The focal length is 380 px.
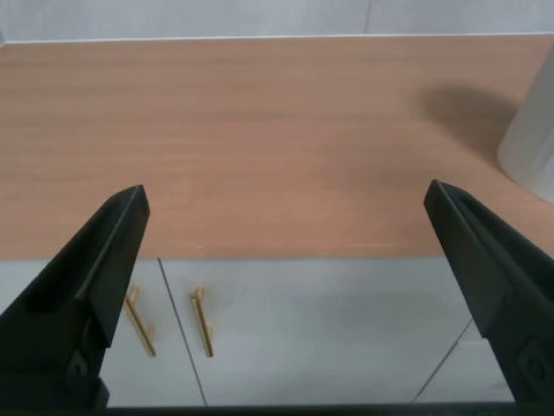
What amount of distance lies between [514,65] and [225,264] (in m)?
0.713

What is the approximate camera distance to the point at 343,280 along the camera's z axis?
424 mm

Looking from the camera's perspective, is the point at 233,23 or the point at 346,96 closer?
the point at 346,96

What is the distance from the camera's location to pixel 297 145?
1.703 feet

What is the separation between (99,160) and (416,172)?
1.342 feet

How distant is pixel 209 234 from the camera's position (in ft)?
1.289

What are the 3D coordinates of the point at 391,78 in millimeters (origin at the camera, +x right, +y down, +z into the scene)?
(208, -235, 689)

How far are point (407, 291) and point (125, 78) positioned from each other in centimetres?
58.6

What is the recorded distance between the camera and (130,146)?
19.96 inches

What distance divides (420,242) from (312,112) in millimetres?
281

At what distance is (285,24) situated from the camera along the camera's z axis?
0.814 m

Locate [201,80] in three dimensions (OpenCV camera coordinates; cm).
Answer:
(-13.4, -22.7, 66.4)

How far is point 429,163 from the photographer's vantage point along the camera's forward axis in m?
0.496

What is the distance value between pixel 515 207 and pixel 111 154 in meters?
0.504

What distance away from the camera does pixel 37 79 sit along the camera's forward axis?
659 millimetres

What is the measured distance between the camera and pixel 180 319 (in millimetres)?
484

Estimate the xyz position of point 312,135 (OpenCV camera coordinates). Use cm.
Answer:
(5.0, -10.2, 53.7)

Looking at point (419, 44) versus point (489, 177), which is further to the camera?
point (419, 44)

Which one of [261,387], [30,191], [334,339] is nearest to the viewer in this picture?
[30,191]

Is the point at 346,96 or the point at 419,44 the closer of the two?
the point at 346,96

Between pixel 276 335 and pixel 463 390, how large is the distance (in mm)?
506

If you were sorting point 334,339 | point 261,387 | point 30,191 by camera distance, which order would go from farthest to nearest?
point 261,387 > point 334,339 > point 30,191

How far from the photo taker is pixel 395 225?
410mm
